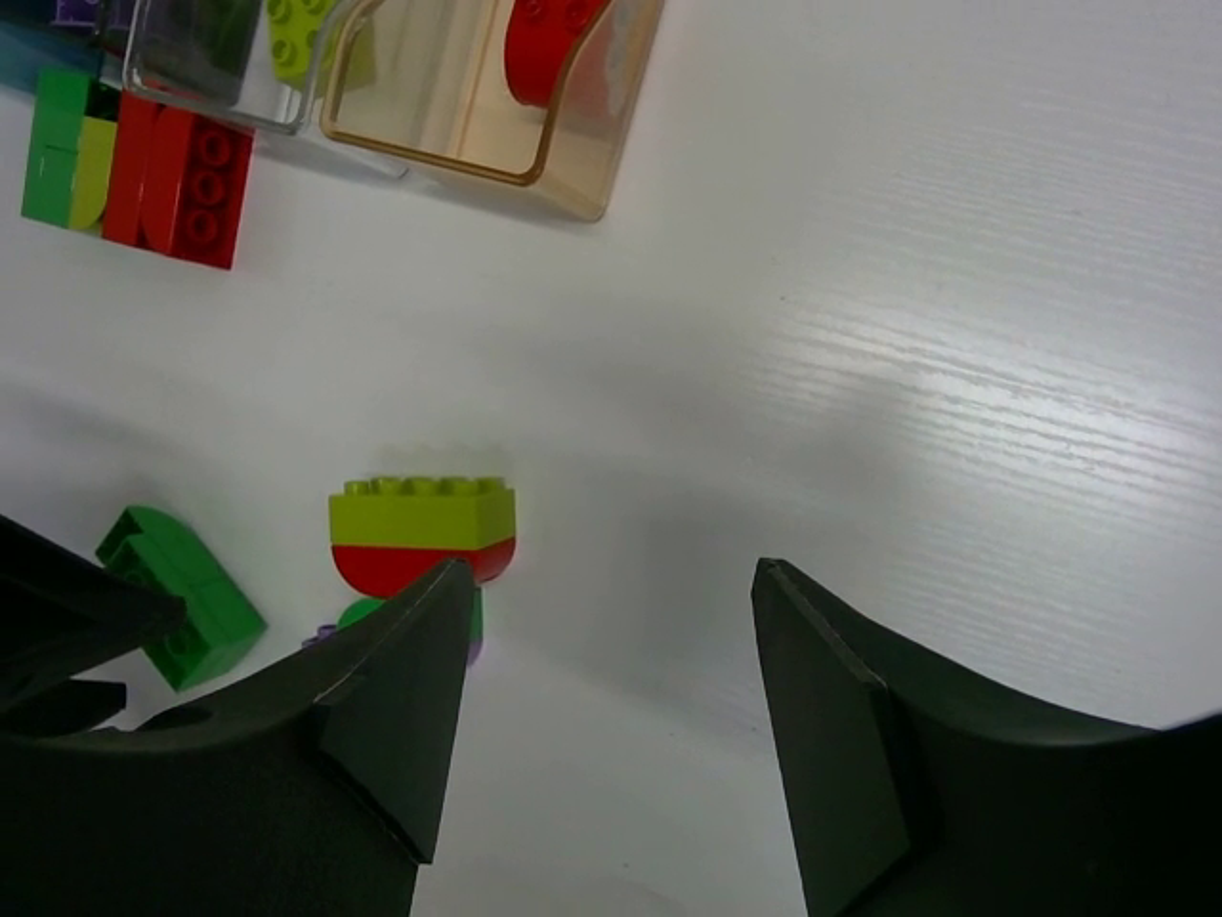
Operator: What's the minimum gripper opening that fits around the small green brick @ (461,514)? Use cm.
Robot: 2.5cm
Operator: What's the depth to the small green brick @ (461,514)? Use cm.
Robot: 26.8cm
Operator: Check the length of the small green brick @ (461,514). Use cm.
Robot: 6.9cm
